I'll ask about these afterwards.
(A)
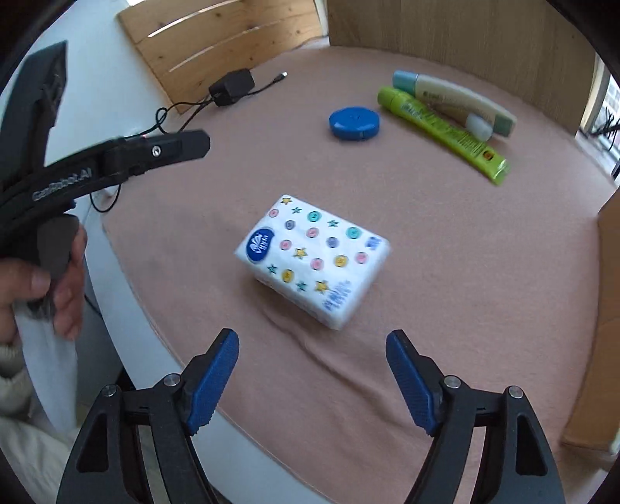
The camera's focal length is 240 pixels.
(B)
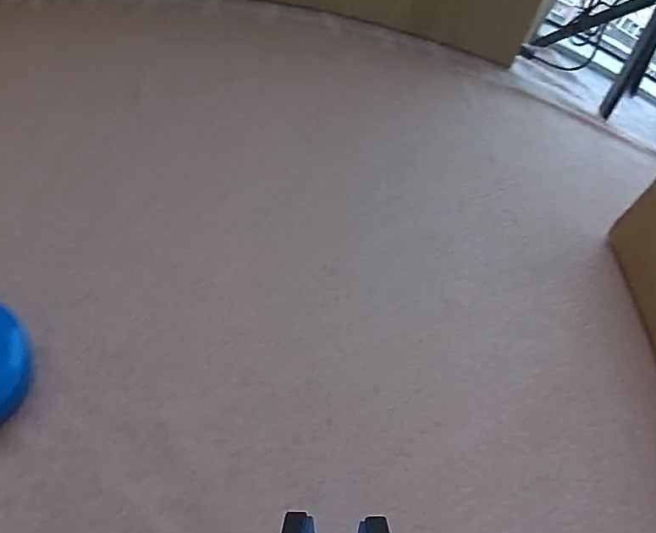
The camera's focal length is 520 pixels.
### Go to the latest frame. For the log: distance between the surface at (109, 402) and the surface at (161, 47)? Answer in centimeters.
The actual distance between the surface at (109, 402) and the surface at (161, 47) is close to 25.2 centimeters.

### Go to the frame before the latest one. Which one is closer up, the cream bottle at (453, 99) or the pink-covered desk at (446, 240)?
Of the cream bottle at (453, 99) and the pink-covered desk at (446, 240), nearest the camera position is the pink-covered desk.

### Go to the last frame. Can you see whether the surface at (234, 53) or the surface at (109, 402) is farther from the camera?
Between the surface at (234, 53) and the surface at (109, 402), the one lying at greater depth is the surface at (234, 53).

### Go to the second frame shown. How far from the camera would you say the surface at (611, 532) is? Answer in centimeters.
The range from the camera to the surface at (611, 532) is 18.2 centimeters.

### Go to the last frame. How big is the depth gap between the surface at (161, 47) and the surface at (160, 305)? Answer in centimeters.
Depth-wise, the surface at (161, 47) exceeds the surface at (160, 305) by 12.4 centimeters.

